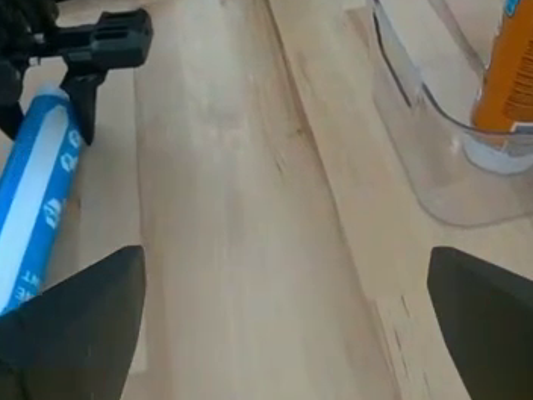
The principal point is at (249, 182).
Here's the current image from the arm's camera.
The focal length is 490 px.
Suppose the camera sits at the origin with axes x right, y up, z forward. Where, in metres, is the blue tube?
(-0.143, -0.053, 0.290)
